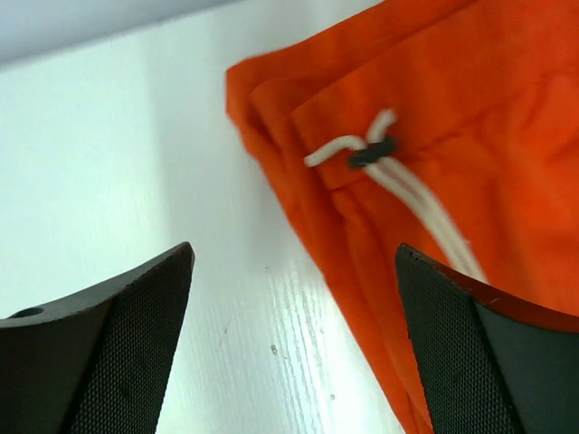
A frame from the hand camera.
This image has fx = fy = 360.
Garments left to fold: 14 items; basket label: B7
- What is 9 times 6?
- 54
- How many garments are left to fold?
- 14 items
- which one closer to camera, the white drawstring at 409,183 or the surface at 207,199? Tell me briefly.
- the white drawstring at 409,183
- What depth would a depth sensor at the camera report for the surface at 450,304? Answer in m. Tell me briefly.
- 0.091 m from the camera.
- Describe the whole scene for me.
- A bright orange piece of cloth, which looks like a garment, lies on a plain white surface. A pale cord with a dark piece around it rests on the cloth. Two black gripper fingers reach in from the bottom of the view.
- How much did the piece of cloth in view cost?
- Can't tell from the photo.
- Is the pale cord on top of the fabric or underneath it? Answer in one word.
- On
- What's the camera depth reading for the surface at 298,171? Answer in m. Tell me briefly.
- 0.204 m or so.
